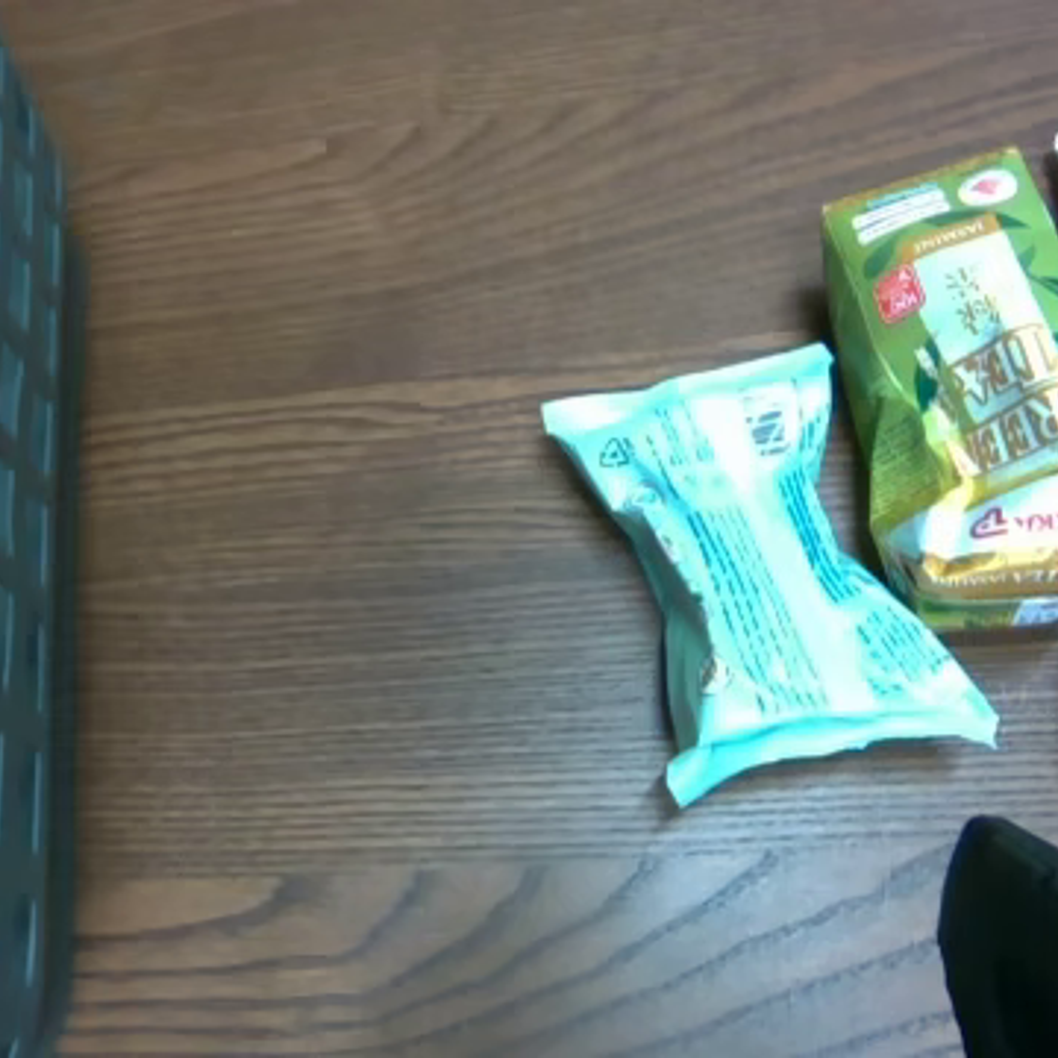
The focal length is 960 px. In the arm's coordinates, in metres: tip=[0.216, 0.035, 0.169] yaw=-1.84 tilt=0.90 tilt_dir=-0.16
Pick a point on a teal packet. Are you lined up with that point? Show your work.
Teal packet: at (815, 674)
Going straight down, the gripper lands at: (514, 936)
Error right in the picture ≈ 0.080 m
Error up in the picture ≈ 0.059 m
Picture right, in the arm's axes = (cos(yaw), sin(yaw)) = (cos(-1.84), sin(-1.84)) = (-0.266, -0.964)
Picture up, in the arm's axes = (-sin(yaw), cos(yaw)) = (0.964, -0.266)
Move = error right × picture right + error up × picture up = 0.080 × (-0.266, -0.964) + 0.059 × (0.964, -0.266) = (0.036, -0.093) m
New position = tip + move = (0.216, 0.035) + (0.036, -0.093) = (0.252, -0.058) m
Length of the move = √(0.036² + (-0.093)²) = 0.100 m
Lined up (within 0.02 m)? 0.100 ≥ 0.02, so no
